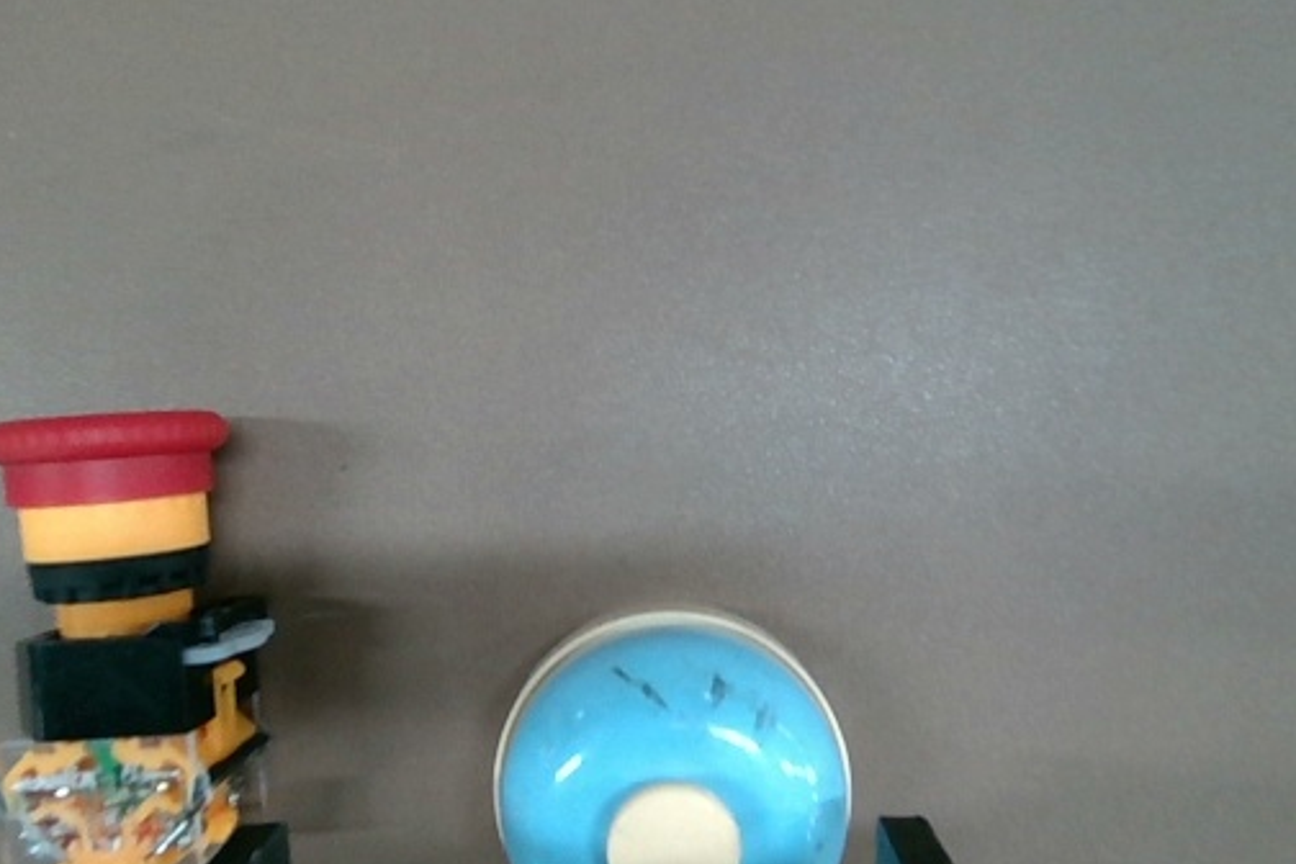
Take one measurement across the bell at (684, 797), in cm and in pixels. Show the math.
Physical size ≈ 5.8 cm
Endpoints: (495, 797), (849, 797)
Size in pixels = 849 − 495 = 354 px
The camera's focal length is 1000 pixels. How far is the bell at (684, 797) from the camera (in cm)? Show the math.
Distance from the camera = focal length × physical size ÷ size in pixels = 1000 × 5.8 ÷ 354 = 16.4 cm
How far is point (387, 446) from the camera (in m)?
0.189
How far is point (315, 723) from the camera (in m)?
0.188
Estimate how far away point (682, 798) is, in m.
0.151
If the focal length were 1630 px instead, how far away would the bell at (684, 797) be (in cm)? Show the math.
Distance from the camera = focal length × physical size ÷ size in pixels = 1630 × 5.8 ÷ 354 = 26.7 cm
